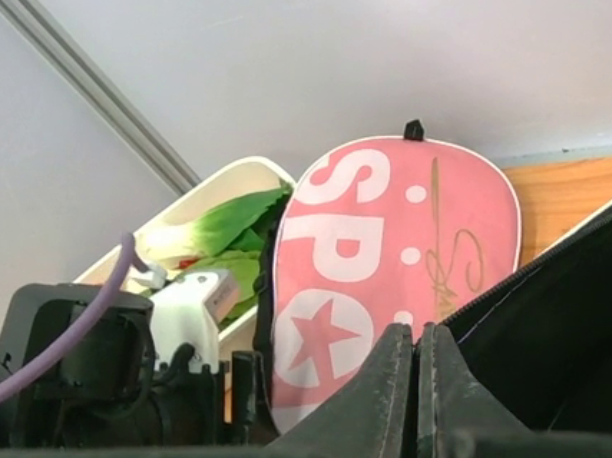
How far away does the surface at (202, 298) sit from the point where this was shot? Reply in plain English.
Answer: Somewhere near 43.6 centimetres.
How far are the surface at (311, 78) and the surface at (202, 298) from each other? Reply in plain English.
Answer: Looks like 37.4 centimetres.
Estimate how far the surface at (390, 265) lies from the surface at (293, 294) in the physical scene. Reply in plain English.
Answer: Best guess: 9.4 centimetres.
Between the surface at (366, 108) and the surface at (208, 344), what's the distance? Reply in plain English.
Answer: Best guess: 39.3 centimetres.
If I'm looking through this camera, how far away is the surface at (311, 78)? Reply in plain English.
Answer: The camera is 72.8 centimetres from the surface at (311, 78).
By what amount is the surface at (79, 171) deeper than the surface at (390, 265)? Reply in plain English.
Answer: Depth difference is 30.0 centimetres.
